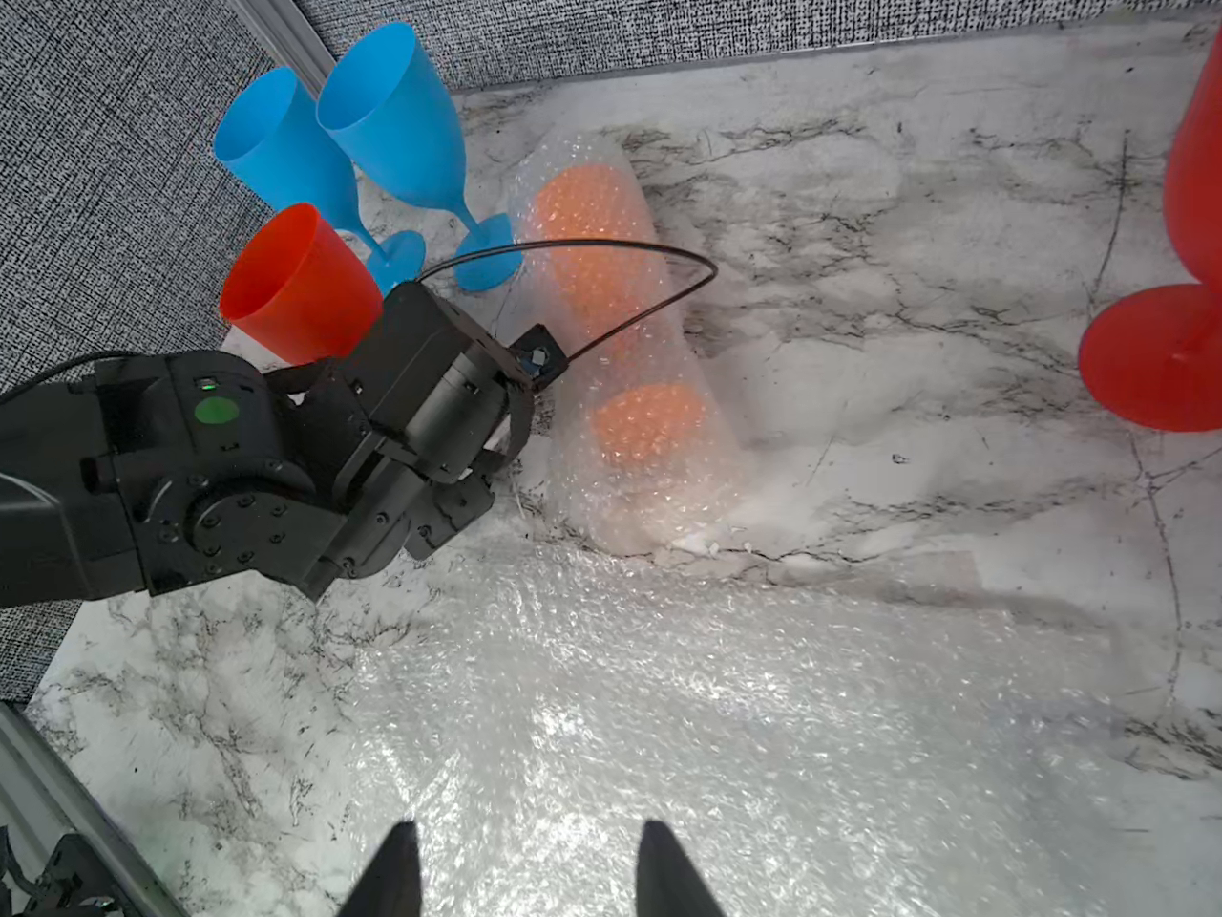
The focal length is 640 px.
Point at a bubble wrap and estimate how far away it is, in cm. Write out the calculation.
Position in the image: (841, 747)
Edges: (354, 815), (1079, 815)
Span in pixels = 1079 − 354 = 725 px
Actual span ≈ 38.4 cm
Distance from the camera = focal length × actual span / span in pixels = 640 × 38.4 / 725 = 33.9 cm
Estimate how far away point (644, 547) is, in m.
0.400
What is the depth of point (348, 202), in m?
0.534
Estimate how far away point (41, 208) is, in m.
0.610
